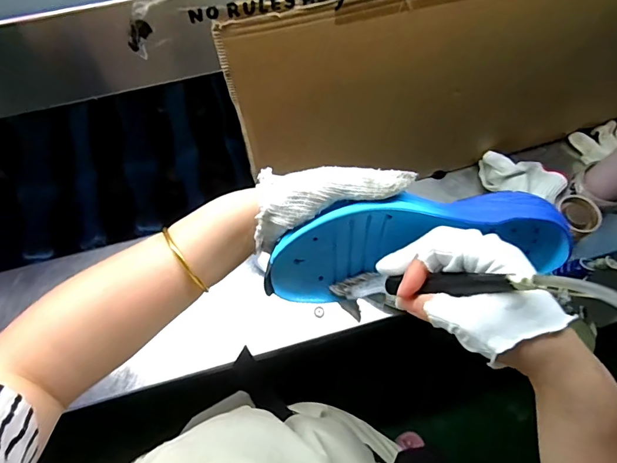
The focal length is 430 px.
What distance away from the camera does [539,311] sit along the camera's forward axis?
0.826 ft

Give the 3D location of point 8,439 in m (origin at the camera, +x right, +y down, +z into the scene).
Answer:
(-0.169, 0.117, 0.240)

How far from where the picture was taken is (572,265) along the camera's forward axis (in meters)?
0.565

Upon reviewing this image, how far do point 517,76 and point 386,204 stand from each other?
0.402 metres

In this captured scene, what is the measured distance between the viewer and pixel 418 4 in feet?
1.326

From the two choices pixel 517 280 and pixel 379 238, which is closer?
pixel 517 280

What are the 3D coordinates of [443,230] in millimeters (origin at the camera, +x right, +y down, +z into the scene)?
(99, -1, 313)

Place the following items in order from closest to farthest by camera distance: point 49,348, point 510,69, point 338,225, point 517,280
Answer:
point 517,280 → point 49,348 → point 338,225 → point 510,69

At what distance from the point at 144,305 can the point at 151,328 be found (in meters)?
0.027

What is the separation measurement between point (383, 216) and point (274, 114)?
0.242 meters

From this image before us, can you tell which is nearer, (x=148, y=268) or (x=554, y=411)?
(x=554, y=411)

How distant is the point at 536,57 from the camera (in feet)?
1.857

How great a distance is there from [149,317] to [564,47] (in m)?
0.586

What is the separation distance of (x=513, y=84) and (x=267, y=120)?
0.357m

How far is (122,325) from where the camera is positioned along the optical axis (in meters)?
0.302

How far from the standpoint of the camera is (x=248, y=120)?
0.504 m

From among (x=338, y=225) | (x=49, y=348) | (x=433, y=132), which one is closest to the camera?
(x=49, y=348)

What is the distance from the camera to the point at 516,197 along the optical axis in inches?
13.92

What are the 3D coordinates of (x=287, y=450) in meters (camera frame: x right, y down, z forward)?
(-0.013, 0.140, 0.274)

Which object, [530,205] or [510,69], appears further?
[510,69]

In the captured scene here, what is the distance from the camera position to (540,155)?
0.779 meters

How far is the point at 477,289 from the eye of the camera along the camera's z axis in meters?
0.273

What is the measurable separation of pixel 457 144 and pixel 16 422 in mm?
663
